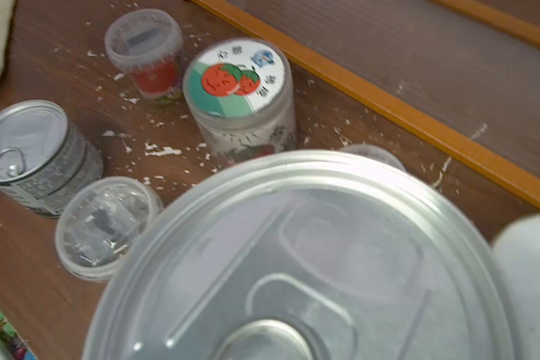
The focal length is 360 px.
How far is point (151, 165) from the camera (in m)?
0.342
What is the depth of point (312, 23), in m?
0.433
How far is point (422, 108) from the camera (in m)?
0.361
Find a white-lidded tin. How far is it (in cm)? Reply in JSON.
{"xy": [31, 154], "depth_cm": 27.8}
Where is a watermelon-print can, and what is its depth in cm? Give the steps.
Pixel: (240, 73)
Edge pixels: (192, 113), (292, 86)
Apparent size = sqrt((292 - 192)^2 + (113 - 86)^2) = 104 px
Real size ≈ 7.6 cm
Depth = focal length * real size / apparent size = 360 * 7.6 / 104 = 26.3 cm
